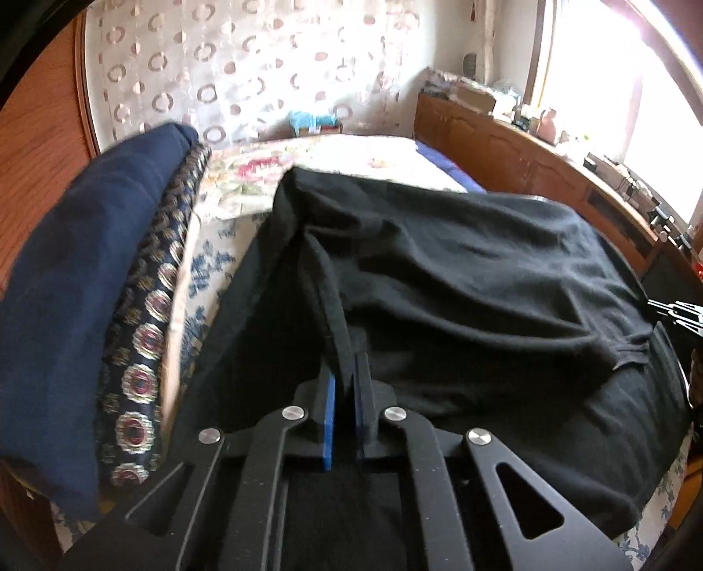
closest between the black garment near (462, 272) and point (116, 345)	Point (116, 345)
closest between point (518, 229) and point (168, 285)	Point (168, 285)
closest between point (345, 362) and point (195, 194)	Point (345, 362)
